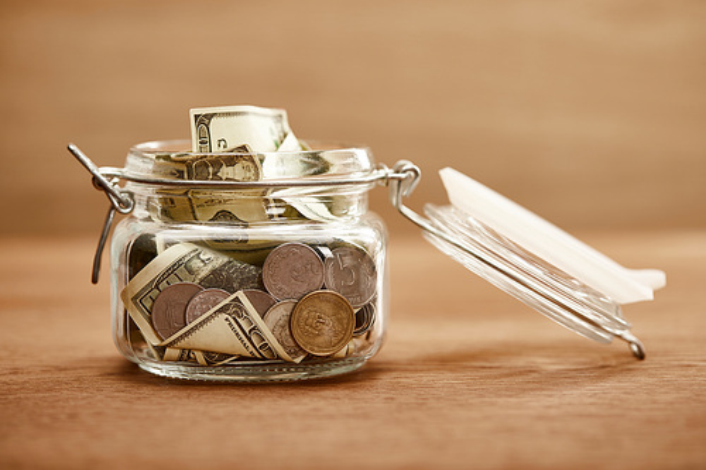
- What does the coin @ (322,322) measure across? No need to be exact.
- Roughly 1 inch.
- narrower than 6 inches, the glass jar @ (315,260)? True or false?
- True.
- What's the depth of the metal clasp on lid @ (115,199) in this frame? No need to be exact.
- Roughly 19 inches.
- How far back from the lens is the jar lid @ (530,258)? No need to be exact.
- Roughly 20 inches.
